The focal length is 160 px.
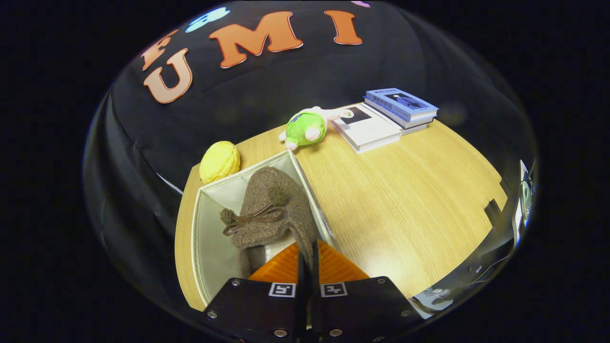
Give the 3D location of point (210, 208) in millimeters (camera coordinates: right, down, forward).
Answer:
(-177, 64, 236)

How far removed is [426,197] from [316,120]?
36.7 centimetres

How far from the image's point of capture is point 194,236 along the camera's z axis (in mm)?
166

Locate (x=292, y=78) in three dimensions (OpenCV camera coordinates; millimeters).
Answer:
(-75, -501, 552)

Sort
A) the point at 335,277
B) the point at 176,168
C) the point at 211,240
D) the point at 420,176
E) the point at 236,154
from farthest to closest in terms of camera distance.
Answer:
1. the point at 176,168
2. the point at 236,154
3. the point at 420,176
4. the point at 211,240
5. the point at 335,277

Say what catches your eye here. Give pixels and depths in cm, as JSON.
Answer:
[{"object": "open cream storage box", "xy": [209, 237], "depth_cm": 19.2}, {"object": "green plush toy", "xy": [307, 127], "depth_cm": 40.2}, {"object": "white book", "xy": [369, 127], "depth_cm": 44.8}, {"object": "brown fuzzy shoe", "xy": [271, 210], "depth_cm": 15.2}, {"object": "wooden table", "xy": [404, 199], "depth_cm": 30.4}, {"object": "yellow plush", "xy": [219, 161], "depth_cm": 43.7}]

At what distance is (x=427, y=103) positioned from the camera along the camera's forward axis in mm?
380

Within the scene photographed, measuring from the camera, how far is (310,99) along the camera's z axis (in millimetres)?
659

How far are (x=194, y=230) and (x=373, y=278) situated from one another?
23.5 cm

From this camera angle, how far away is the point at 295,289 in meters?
0.06

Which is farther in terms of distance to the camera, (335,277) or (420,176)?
(420,176)

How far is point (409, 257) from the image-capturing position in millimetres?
223

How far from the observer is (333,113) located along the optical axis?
42.3 centimetres

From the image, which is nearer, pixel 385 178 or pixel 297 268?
pixel 297 268

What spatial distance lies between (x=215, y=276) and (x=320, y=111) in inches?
20.03

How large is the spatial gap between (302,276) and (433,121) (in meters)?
0.72

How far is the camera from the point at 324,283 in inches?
2.85

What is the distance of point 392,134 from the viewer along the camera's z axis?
0.40 m
